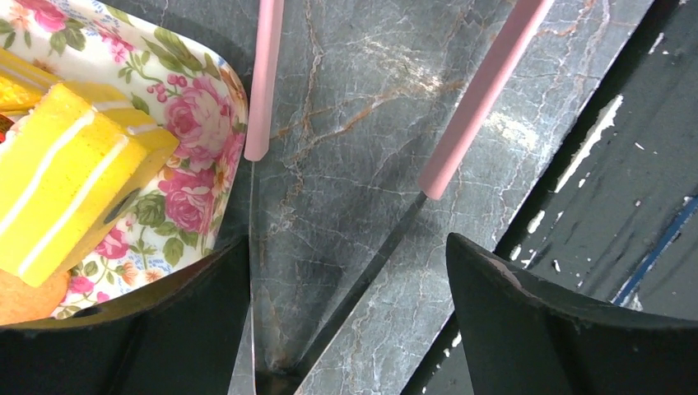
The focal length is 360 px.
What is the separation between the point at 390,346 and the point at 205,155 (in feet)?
0.40

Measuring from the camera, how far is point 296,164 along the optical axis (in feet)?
0.48

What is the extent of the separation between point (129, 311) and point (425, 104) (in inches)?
4.69

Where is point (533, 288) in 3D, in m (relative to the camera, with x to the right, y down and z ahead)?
(0.046, 0.023, 0.090)

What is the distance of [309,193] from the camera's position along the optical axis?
0.15 meters

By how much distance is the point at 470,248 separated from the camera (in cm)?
12.4

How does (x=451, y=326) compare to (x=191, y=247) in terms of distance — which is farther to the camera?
(x=451, y=326)

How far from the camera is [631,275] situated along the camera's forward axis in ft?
0.55

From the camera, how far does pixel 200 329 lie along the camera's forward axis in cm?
9.6

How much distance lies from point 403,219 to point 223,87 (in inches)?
3.50

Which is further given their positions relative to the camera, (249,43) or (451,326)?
(451,326)

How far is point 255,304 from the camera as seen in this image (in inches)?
6.35

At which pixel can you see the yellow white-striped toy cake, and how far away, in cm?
[66, 176], 11.2 cm

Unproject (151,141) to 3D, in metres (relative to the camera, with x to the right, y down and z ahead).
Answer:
(-0.068, -0.019, 0.118)

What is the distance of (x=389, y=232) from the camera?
15.6 centimetres

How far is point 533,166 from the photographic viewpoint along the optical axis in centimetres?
15.2

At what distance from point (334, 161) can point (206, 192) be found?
0.05m

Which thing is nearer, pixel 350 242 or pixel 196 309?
pixel 196 309
